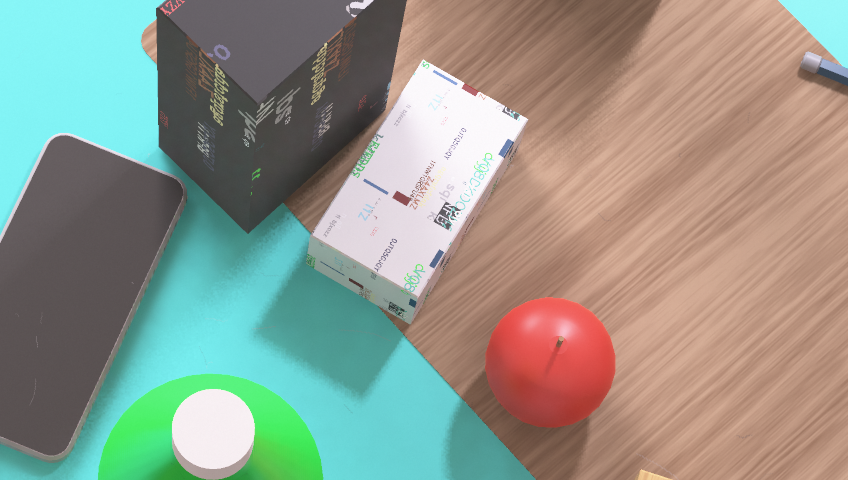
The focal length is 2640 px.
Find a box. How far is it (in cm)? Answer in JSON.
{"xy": [415, 191], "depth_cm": 127.8}
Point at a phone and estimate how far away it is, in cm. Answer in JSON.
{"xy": [74, 284], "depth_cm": 128.5}
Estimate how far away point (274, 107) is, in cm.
117.4
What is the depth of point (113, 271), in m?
1.29
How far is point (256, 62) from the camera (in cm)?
115.7
